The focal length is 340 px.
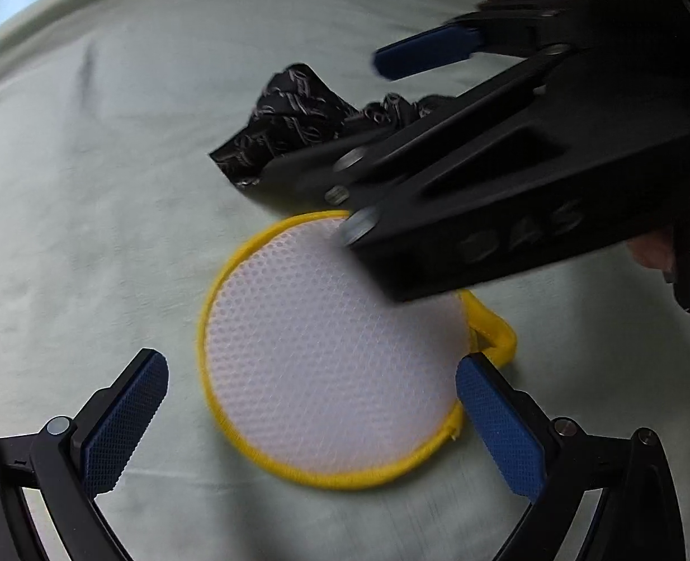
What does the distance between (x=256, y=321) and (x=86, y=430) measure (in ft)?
0.215

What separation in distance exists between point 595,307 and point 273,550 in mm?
191

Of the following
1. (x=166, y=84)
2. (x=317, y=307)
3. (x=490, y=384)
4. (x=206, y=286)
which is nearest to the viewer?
(x=490, y=384)

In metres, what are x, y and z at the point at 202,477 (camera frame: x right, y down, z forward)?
(-0.053, 0.077, 0.109)

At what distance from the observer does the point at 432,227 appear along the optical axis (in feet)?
0.199

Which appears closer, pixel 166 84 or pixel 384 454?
pixel 384 454

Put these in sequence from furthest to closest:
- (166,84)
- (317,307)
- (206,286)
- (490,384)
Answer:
(166,84) > (206,286) > (317,307) > (490,384)

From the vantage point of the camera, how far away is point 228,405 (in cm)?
10.5

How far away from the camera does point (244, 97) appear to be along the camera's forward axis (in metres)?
0.181

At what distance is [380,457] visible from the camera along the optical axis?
10.5 centimetres

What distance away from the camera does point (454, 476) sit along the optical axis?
0.390 ft

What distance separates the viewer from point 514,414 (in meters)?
0.078

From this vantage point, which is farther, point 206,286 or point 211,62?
point 211,62

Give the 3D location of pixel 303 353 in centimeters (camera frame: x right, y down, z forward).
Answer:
(-1.3, 2.4, 11.1)

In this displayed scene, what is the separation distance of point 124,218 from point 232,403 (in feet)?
0.362

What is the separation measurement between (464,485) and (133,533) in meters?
0.139

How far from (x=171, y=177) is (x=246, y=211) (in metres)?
0.049

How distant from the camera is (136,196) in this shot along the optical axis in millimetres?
150

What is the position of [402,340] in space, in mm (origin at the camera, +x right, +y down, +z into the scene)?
(20, 21, 116)

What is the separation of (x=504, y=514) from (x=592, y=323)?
104 millimetres

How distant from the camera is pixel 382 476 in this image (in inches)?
4.09

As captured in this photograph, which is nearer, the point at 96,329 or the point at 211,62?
the point at 96,329

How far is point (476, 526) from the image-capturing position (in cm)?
11.0
